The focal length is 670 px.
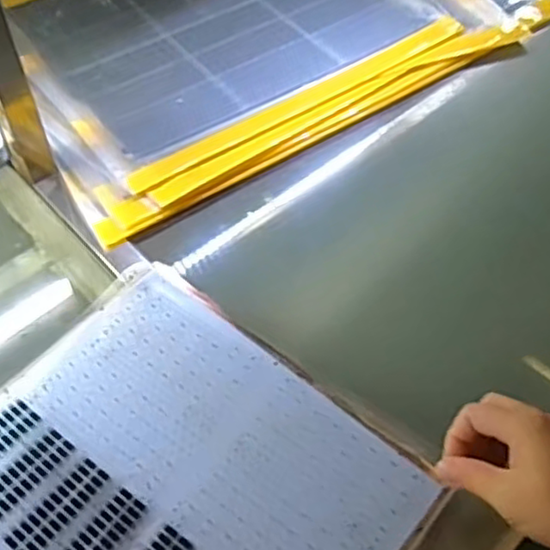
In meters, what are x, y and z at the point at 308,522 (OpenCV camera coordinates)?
(0.022, 0.165, 0.450)

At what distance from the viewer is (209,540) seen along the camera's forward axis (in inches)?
17.39

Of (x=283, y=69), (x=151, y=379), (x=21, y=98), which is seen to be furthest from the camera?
(x=283, y=69)

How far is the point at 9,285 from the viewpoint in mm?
570

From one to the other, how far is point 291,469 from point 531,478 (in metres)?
0.156

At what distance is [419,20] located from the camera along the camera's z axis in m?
0.779

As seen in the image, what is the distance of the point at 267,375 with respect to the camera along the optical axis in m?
0.504

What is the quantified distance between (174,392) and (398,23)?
1.681ft

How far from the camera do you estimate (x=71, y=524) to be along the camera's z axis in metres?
0.438

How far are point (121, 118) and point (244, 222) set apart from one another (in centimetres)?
30.9

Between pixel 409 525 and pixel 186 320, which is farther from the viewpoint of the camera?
pixel 186 320

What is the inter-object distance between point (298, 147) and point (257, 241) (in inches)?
13.16

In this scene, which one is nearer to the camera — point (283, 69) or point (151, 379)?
point (151, 379)

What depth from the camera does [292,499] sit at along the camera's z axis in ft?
1.502

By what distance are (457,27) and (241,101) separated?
0.889ft

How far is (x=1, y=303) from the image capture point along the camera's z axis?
21.81 inches

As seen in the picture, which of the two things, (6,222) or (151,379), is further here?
(6,222)

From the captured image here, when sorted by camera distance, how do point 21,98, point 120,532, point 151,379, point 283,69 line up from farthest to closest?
point 283,69, point 21,98, point 151,379, point 120,532

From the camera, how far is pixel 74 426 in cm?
47.7

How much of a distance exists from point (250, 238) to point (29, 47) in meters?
0.386

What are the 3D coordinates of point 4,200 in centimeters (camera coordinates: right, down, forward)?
(-25.7, -7.0, 62.1)

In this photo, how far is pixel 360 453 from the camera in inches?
18.55

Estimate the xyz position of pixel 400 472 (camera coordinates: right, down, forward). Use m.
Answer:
(0.084, 0.134, 0.459)
